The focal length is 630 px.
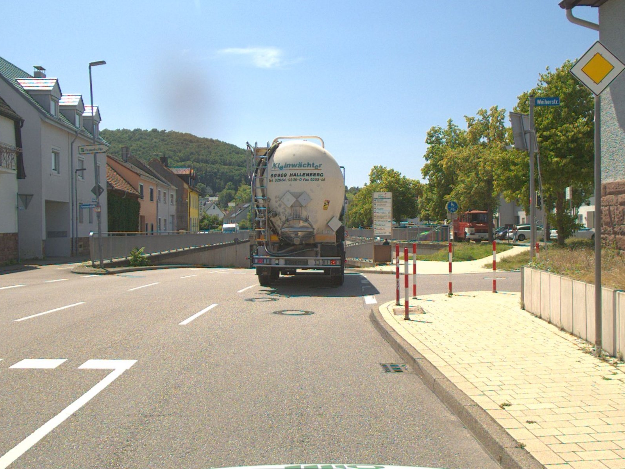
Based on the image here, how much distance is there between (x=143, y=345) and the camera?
8.31 m

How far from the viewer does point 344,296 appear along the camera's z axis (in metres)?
15.2

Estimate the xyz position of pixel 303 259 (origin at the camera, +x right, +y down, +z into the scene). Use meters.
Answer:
(-0.22, 0.60, 15.93)

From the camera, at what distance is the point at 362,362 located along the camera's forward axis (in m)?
7.52

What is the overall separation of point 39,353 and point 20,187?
30267 mm

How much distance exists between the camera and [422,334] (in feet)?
28.7

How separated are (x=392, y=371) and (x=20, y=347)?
4810 mm

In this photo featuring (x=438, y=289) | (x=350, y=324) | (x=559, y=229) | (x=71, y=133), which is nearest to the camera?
(x=350, y=324)

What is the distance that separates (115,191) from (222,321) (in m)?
42.7

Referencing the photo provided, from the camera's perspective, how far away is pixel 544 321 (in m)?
9.17

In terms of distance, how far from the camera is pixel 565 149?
88.6ft

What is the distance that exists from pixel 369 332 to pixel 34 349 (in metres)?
4.77

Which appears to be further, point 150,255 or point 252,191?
point 150,255

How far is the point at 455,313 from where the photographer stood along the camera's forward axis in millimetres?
10391

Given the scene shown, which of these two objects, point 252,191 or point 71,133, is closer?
point 252,191

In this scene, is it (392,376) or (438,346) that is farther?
(438,346)

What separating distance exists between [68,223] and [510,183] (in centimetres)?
2682

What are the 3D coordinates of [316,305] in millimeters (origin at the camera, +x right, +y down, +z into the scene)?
(97, 1424, 13358)

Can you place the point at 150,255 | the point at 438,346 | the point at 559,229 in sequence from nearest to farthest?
the point at 438,346, the point at 559,229, the point at 150,255

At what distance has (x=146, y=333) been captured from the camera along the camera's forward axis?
940cm

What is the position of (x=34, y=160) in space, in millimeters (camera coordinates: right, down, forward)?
(-15526, -3917, 34925)

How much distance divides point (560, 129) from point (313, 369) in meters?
23.0

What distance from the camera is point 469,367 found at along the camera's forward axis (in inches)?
261
